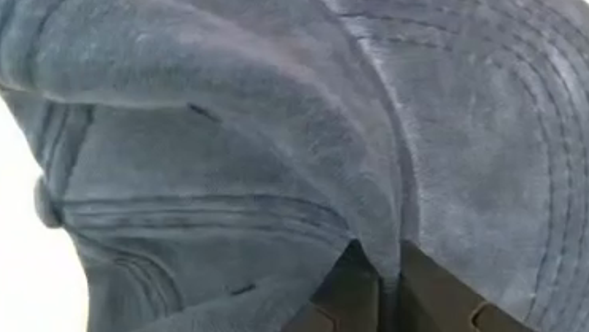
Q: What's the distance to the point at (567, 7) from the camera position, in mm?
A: That's 129 mm.
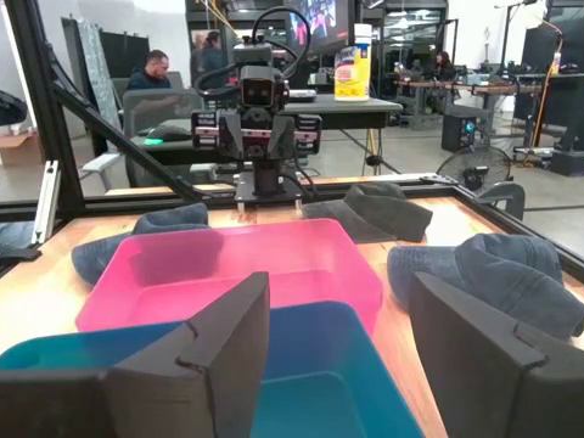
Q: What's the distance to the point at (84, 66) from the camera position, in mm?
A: That's 3399 mm.
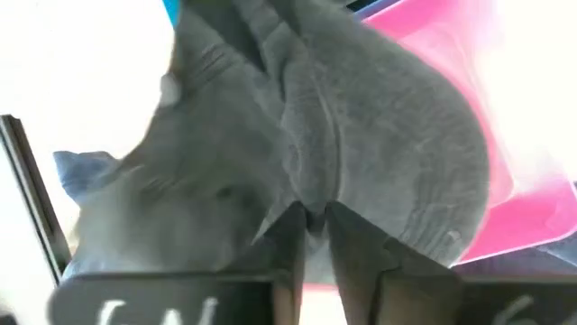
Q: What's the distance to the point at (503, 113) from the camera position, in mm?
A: That's 247 mm.
